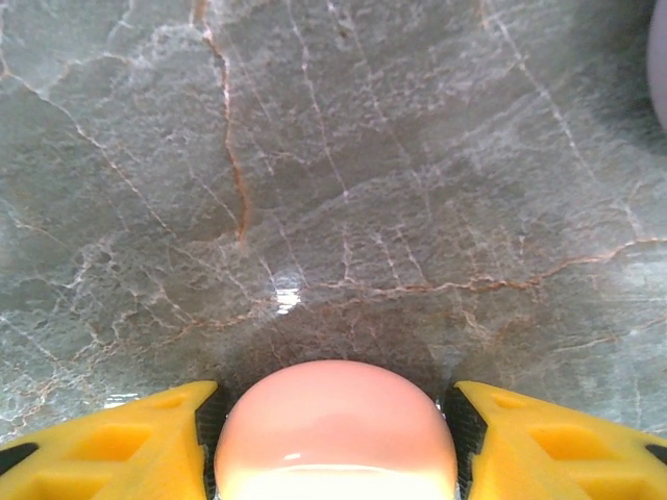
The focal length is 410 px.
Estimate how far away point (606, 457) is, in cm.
6.3
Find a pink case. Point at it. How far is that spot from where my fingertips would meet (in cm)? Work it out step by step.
Where the fingertips would meet: at (339, 399), depth: about 9.3 cm
Pink case: at (336, 444), depth: about 6.9 cm
Ahead = object depth - fingertip depth = 6.9 - 9.3 = -2.4 cm
Right of the fingertips: about -0.1 cm
Down from the fingertips: about -0.2 cm
Straight-line distance = sqrt(ahead^2 + right^2 + down^2) = sqrt((-2.4)^2 + (-0.1)^2 + (-0.2)^2) = 2.4 cm
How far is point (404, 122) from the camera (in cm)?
6.4
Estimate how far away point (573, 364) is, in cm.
8.5
